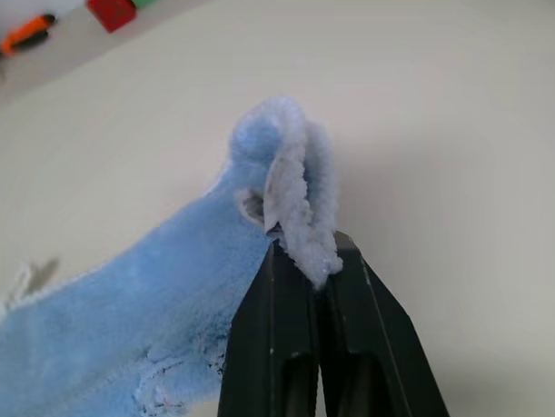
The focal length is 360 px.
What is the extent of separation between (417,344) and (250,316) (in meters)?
0.03

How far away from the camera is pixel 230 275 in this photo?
0.11 meters

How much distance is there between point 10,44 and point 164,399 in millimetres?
634

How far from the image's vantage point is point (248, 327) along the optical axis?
63 mm

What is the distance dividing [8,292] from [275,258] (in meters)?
0.24

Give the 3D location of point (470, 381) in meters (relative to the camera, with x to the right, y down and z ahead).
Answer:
(0.063, 0.057, 0.117)

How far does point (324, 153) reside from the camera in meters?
0.10

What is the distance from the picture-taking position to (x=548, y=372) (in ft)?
0.37

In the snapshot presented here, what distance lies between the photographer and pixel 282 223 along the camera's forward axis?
0.08 m

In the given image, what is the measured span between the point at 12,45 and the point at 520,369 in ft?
2.27

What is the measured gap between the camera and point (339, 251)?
0.07 metres

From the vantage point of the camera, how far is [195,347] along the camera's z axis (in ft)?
0.34

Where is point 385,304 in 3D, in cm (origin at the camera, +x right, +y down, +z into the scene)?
(2.0, 1.8, 6.6)

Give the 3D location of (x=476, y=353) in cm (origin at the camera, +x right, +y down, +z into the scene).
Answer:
(6.7, 4.9, 12.1)

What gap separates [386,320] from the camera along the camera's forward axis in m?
0.06

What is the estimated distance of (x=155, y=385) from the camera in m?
0.11
